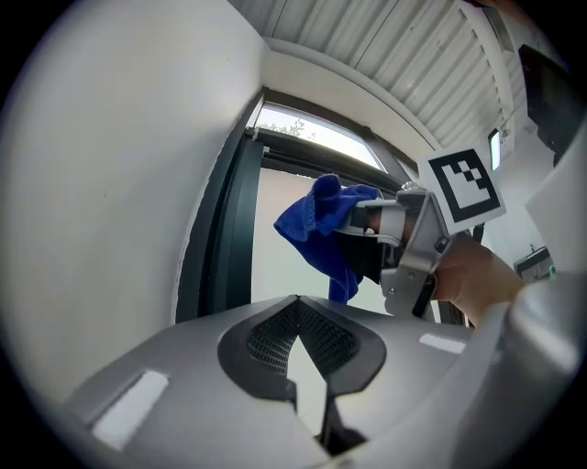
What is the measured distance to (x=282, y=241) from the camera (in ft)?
1.05

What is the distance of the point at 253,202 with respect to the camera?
0.24 m

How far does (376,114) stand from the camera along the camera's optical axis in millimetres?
908

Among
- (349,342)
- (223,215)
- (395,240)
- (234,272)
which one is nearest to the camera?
(349,342)

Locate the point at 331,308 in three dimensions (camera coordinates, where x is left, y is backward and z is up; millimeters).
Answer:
(-24, -85, -52)

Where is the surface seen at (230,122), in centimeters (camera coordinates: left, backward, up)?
(17.4, -29.2, 29.2)

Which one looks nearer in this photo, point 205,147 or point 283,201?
point 205,147

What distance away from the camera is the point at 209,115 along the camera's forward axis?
0.17 metres

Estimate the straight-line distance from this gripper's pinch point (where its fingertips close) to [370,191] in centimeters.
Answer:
12.0

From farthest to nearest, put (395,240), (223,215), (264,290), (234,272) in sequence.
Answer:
(264,290), (223,215), (234,272), (395,240)

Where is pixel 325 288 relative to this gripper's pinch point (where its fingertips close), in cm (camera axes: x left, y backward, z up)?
(-5.9, -19.2, -7.7)

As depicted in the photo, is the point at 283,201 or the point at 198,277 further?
the point at 283,201

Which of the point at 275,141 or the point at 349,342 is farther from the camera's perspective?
the point at 275,141

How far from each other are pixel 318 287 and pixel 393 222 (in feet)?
0.78

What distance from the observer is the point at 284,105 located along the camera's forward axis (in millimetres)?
821

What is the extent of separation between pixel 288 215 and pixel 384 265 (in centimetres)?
10.6

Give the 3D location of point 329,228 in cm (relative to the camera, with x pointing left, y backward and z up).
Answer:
(-2.9, -11.5, 0.3)

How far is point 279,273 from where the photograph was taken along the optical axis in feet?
0.93

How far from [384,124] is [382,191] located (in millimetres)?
1091

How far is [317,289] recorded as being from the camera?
29.5cm

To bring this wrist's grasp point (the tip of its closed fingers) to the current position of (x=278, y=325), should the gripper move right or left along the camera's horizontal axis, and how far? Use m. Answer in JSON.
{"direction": "left", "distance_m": 0.020}

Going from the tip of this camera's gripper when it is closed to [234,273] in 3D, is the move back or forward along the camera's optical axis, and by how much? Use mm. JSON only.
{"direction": "forward", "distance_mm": 68}

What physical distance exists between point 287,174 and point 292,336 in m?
0.43

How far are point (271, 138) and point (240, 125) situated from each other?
12.1 cm

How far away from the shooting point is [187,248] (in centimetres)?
16.0

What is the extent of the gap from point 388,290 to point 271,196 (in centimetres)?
33.8

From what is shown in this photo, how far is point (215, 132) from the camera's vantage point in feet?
0.70
